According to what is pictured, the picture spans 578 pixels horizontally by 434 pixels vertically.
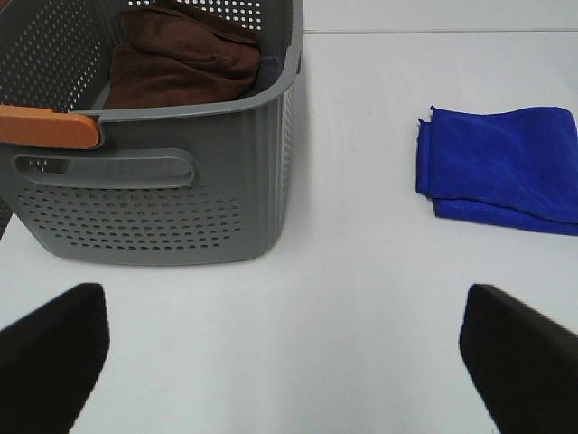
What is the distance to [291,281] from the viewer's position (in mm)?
373

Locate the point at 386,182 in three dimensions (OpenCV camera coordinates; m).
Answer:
(0.099, -0.015, 0.441)

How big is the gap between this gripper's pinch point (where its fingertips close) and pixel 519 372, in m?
0.056

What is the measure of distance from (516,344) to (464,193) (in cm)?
33.8

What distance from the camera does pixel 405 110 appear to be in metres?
0.508

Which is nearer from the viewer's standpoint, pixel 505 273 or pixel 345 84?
pixel 505 273

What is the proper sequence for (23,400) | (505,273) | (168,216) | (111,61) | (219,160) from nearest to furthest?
(23,400) < (219,160) < (168,216) < (505,273) < (111,61)

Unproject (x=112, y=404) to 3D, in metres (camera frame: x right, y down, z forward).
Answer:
(-0.123, 0.145, 0.316)

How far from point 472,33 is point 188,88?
1.286 ft

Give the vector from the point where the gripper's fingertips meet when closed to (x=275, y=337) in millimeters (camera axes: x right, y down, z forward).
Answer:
(-9, 76, 224)

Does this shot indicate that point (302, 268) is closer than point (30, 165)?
No

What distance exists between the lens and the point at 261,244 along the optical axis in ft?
1.218

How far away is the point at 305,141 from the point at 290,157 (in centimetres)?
4.7

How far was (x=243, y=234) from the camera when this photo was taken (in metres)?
0.349

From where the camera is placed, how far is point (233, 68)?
49.4cm

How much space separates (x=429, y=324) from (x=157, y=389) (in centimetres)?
20.9

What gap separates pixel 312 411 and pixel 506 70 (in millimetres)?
464

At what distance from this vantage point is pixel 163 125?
25.1 cm

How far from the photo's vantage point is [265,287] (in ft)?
1.217

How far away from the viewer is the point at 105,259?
0.375 metres

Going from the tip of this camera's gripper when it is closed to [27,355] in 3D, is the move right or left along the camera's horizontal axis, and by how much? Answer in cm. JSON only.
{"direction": "left", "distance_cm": 4.9}

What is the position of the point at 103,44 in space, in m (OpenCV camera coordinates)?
(-0.214, -0.177, 0.523)

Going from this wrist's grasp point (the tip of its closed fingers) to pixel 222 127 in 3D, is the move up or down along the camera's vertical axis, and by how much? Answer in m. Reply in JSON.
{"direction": "up", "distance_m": 0.071}

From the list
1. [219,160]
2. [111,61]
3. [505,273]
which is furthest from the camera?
[111,61]

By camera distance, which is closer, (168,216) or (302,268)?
(168,216)

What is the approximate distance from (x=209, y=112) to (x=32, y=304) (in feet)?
0.765

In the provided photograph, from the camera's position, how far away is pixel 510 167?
0.432 meters
